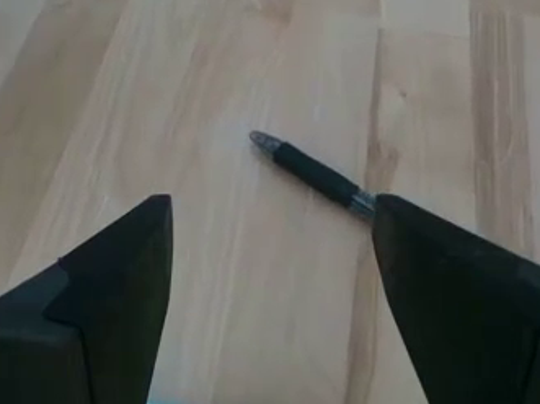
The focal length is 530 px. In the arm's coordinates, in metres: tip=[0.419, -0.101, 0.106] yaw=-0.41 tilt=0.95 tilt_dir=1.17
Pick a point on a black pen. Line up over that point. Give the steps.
Black pen: at (327, 181)
Where the gripper would land: (262, 341)
Error right in the image ≈ 0.031 m
Error up in the image ≈ 0.062 m
Image right, in the arm's axes = (cos(yaw), sin(yaw)) = (cos(-0.41), sin(-0.41)) = (0.917, -0.399)
Image up, in the arm's axes = (-sin(yaw), cos(yaw)) = (0.399, 0.917)
Move = error right × image right + error up × image up = 0.031 × (0.917, -0.399) + 0.062 × (0.399, 0.917) = (0.053, 0.044) m
Goal = tip + move = (0.419, -0.101) + (0.053, 0.044) = (0.472, -0.057) m
Distance to move = √(0.053² + 0.044²) = 0.069 m
Already lined up (within 0.02 m)? 0.069 ≥ 0.02, so no
